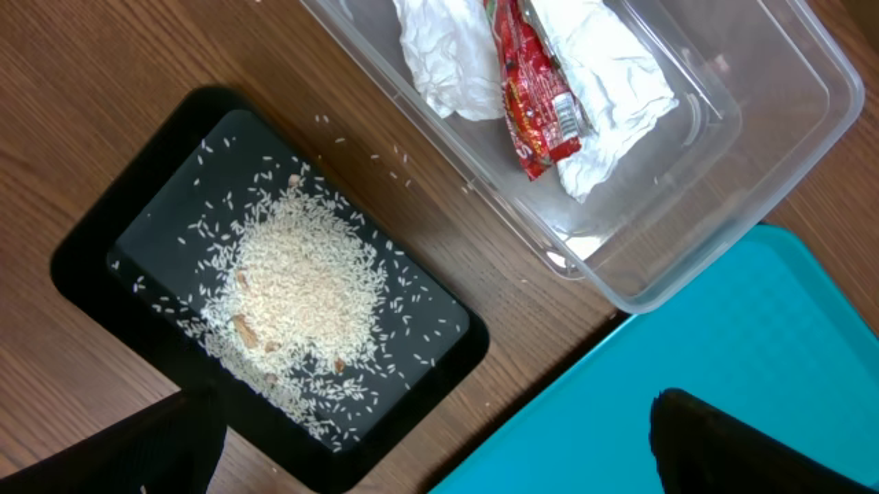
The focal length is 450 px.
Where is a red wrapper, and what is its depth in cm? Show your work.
Pixel: (544, 117)
Edges: (504, 90), (563, 79)
Size in pixels = sqrt((563 - 504)**2 + (90 - 79)**2) = 60 px
Real size ~ 4.2 cm
Depth = focal length * real size / size in pixels = 450 * 4.2 / 60 = 31.5 cm
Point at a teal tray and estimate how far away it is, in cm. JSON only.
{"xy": [761, 342], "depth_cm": 38.3}
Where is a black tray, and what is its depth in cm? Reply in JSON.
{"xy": [120, 249], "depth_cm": 34.0}
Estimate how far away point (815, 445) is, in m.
0.401
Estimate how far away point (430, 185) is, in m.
0.349
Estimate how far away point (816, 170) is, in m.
0.365
